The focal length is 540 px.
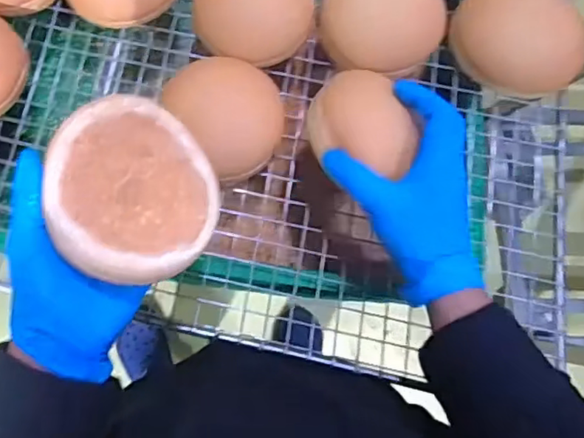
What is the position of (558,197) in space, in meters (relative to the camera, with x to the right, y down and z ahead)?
(0.235, -0.025, 0.542)

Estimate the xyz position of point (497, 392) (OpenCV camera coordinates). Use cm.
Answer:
(13.7, 11.6, 42.8)

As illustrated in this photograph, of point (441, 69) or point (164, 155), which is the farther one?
point (441, 69)

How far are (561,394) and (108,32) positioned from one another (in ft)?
1.556

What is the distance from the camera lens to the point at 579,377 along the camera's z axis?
4.227ft

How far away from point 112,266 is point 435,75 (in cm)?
37.6

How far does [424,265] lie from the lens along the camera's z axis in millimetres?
428

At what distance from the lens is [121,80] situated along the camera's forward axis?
1.639 feet

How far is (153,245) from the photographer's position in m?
0.334

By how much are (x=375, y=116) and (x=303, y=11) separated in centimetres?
13.7

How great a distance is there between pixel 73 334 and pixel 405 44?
14.62 inches

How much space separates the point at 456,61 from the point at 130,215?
0.360 m

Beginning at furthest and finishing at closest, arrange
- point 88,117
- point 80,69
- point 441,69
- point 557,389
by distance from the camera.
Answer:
point 441,69, point 80,69, point 557,389, point 88,117

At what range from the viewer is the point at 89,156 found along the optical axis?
31.9 cm

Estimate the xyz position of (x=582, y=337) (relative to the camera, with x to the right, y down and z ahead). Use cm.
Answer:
(54.4, 21.5, 120.4)

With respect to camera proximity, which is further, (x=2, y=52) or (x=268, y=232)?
(x=268, y=232)

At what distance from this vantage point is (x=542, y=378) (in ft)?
1.385

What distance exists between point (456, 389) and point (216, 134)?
26.1cm

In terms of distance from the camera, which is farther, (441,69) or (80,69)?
(441,69)

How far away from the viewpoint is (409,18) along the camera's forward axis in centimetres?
49.3

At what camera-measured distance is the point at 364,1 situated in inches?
19.55

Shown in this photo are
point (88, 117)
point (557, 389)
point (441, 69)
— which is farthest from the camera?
point (441, 69)

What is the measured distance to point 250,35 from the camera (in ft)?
1.655
